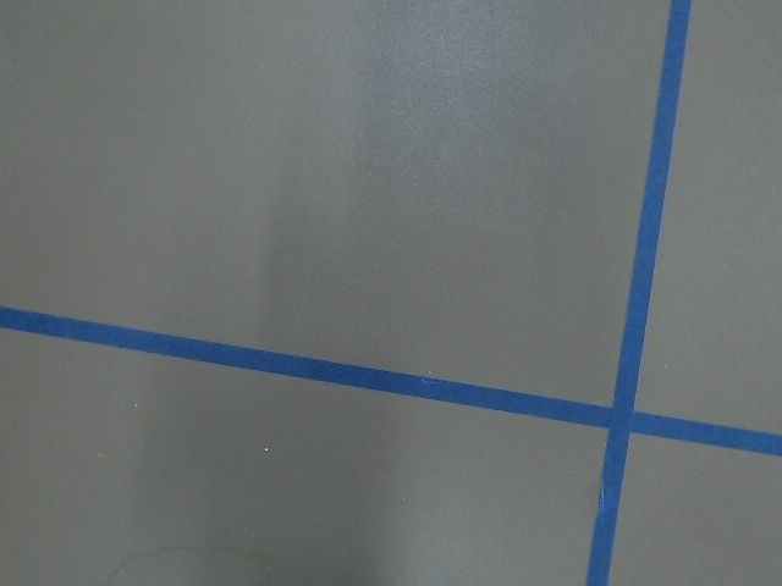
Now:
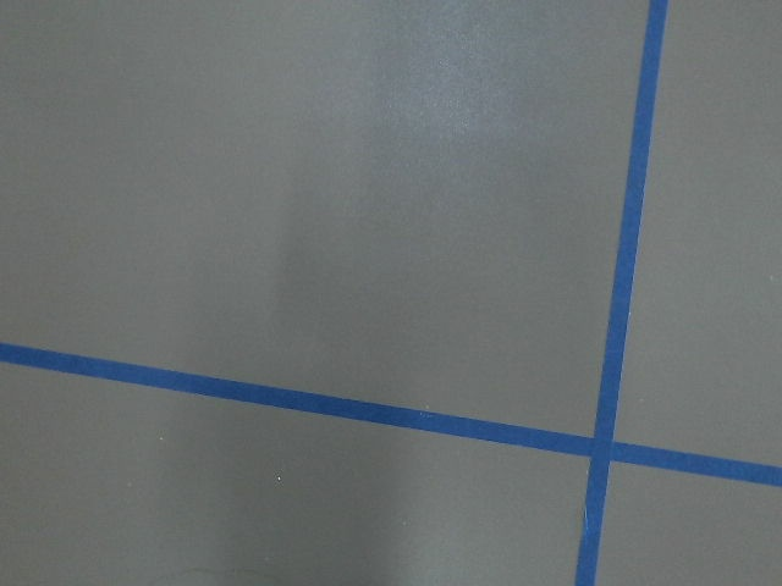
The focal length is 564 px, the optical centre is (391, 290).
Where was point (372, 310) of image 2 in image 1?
[370, 266]
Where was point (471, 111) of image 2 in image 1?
[482, 43]
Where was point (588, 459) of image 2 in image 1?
[606, 430]
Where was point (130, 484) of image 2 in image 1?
[102, 454]
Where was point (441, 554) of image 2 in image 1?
[444, 532]
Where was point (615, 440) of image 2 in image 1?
[635, 410]
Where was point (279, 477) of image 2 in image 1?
[266, 449]
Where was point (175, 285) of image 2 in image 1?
[150, 235]
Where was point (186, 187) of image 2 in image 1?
[162, 126]
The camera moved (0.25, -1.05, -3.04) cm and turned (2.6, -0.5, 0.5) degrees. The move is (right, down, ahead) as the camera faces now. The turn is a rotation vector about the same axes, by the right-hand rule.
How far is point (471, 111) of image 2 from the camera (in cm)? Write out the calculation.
Same point in image 1: (482, 43)
Lens distortion: small
Without the rotation = (482, 43) rotated by (-2.6, 0.5, -0.5) degrees = (483, 72)
Shift in y = 72 - 111 = -39 px
Pixels from centre = 72 - 290 = -218 px
Depth = (focal length * move down - pixels from centre * move ahead) / shift = (564 * (-1.05) - (-218) * (-3.04)) / (-39) = (-592.2 - 662.72) / (-39) = -1254.92 / (-39) = 32.2 cm
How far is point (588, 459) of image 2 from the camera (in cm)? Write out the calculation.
Same point in image 1: (606, 430)
Lens distortion: small
Without the rotation = (606, 430) rotated by (-2.6, 0.5, -0.5) degrees = (616, 456)
Shift in x = 616 - 588 = 28 px
Pixels from centre = 616 - 391 = 225 px
Depth = (focal length * move right - pixels from centre * move ahead) / shift = (564 * 0.25 - 225 * (-3.04)) / 28 = (141 - (-684)) / 28 = 825 / 28 = 29.5 cm
